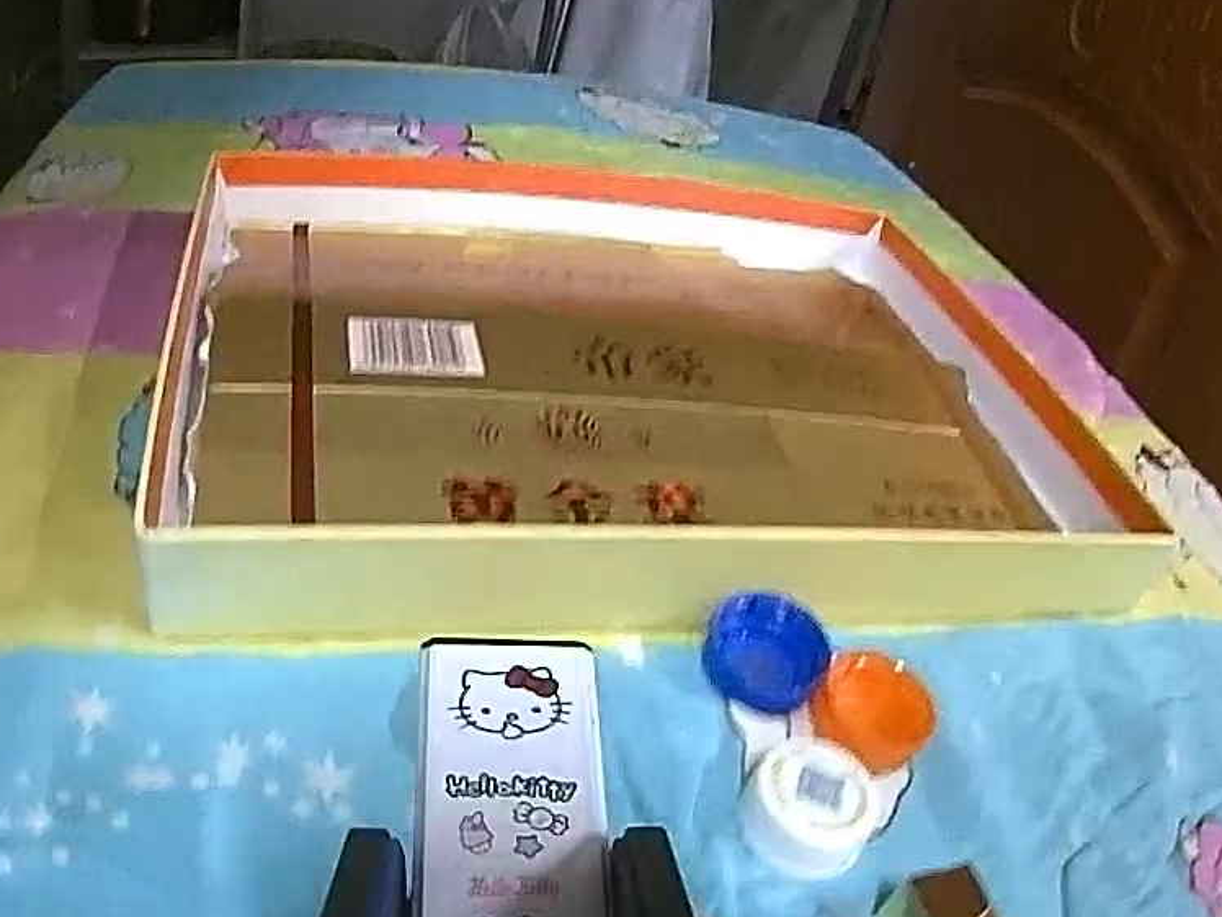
> In a left-to-right mirrored copy of this picture, which half holds the white cap seen at (809, 801): left or right?
Left
> Which side edge of the image, right or left, would the orange cap seen at (871, 706) reach first if pushed sideways along the shortest route out?
Right
